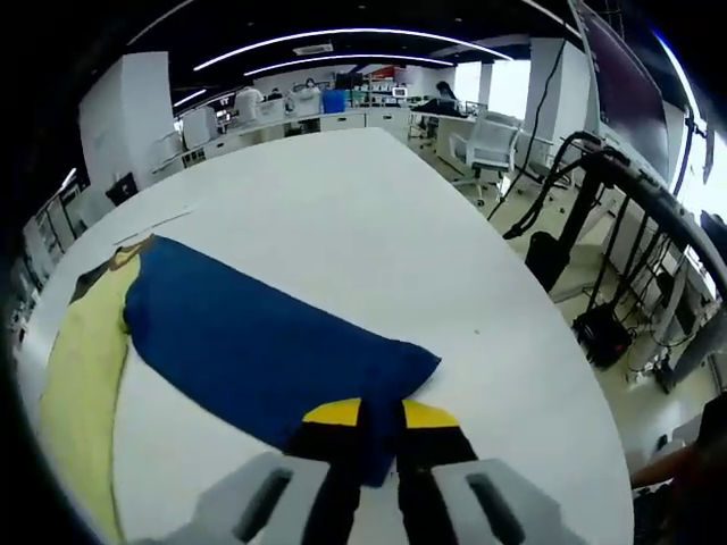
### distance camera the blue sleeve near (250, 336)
5.6 in or so.

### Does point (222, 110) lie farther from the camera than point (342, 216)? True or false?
True

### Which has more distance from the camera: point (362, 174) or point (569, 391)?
I think point (362, 174).

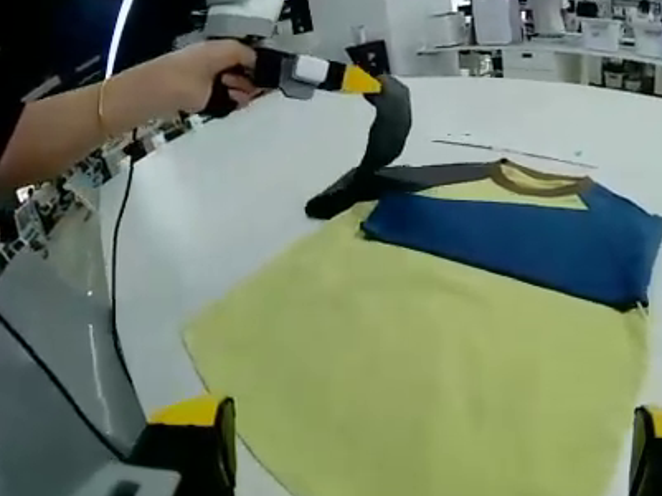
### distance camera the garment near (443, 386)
8.0 in or so.

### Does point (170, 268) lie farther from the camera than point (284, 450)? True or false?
True

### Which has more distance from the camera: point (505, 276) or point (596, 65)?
I think point (596, 65).

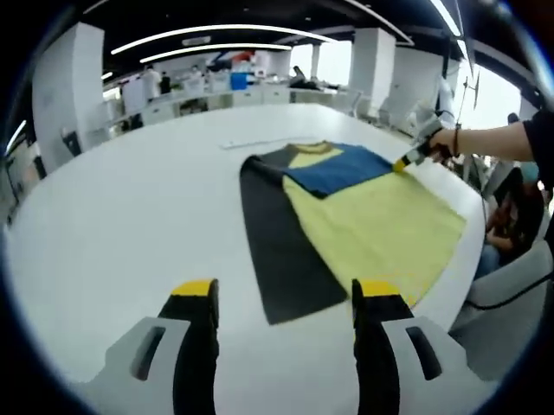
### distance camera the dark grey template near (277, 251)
8.8 in or so.

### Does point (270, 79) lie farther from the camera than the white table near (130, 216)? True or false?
True

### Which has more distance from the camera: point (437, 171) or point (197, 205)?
I think point (437, 171).

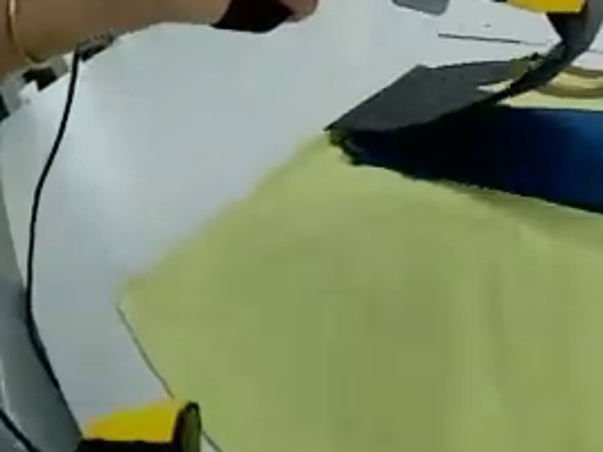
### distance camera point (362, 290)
10.7 in or so.

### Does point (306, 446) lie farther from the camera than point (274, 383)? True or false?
False

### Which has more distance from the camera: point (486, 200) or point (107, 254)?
I think point (107, 254).

